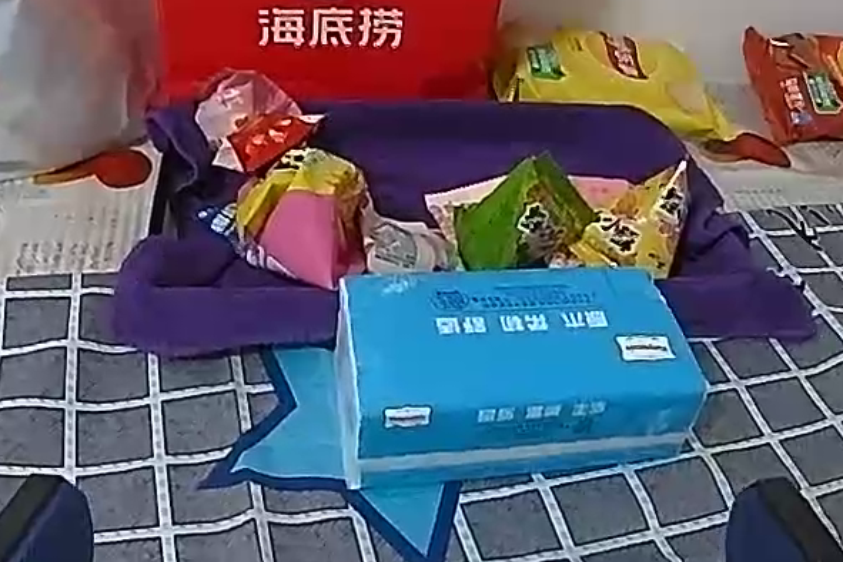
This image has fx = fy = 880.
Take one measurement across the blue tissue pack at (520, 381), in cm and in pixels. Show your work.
Real size ≈ 9.2 cm
Opposite edges: (512, 271), (527, 473)
Apparent size = sqrt((527 - 512)^2 + (473 - 271)^2) = 203 px
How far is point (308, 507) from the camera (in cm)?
36.4
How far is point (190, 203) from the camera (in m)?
0.52
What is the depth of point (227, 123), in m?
0.52
